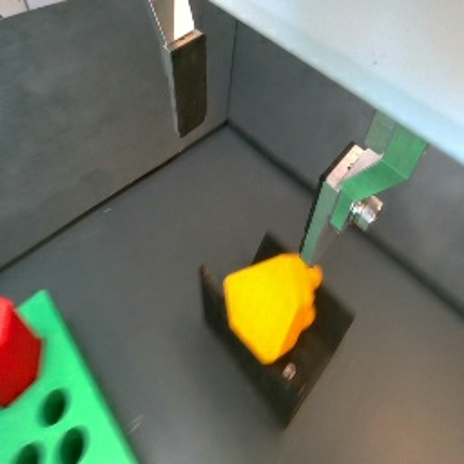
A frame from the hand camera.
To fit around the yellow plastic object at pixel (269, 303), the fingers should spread 0.077m.
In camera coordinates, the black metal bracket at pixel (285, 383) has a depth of 0.224m.
